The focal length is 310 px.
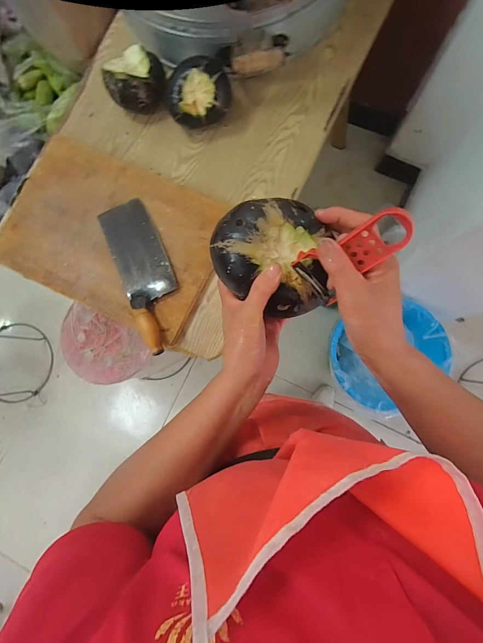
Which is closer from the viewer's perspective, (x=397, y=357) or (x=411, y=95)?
(x=397, y=357)

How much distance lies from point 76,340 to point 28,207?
0.423 meters

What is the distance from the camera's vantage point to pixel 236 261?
0.966ft

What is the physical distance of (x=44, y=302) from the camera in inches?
57.00

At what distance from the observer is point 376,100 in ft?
4.185

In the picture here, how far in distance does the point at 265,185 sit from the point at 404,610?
27.14 inches

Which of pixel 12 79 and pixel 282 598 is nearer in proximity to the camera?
pixel 282 598

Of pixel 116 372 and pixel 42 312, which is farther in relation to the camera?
pixel 42 312

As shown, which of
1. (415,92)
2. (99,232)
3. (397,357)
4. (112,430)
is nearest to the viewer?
(397,357)

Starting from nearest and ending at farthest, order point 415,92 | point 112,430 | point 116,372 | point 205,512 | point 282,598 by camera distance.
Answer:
point 282,598 → point 205,512 → point 116,372 → point 415,92 → point 112,430

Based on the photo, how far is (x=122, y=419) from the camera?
1.351m

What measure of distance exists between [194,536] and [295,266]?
0.748 feet

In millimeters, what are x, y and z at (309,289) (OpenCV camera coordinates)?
(66, -31, 304)

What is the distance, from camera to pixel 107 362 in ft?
3.138

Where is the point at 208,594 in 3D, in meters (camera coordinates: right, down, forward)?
(-0.017, 0.138, 0.157)

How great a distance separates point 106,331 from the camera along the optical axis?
0.977 metres

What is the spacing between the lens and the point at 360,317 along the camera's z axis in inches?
10.64

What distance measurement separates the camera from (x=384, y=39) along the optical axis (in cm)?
112.8

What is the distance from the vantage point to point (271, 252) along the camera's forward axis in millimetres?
297

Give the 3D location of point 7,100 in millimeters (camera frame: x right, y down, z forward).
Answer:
(-1064, -1004, 1412)

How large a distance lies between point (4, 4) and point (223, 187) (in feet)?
5.603

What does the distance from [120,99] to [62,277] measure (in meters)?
0.402

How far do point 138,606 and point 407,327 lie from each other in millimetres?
1028
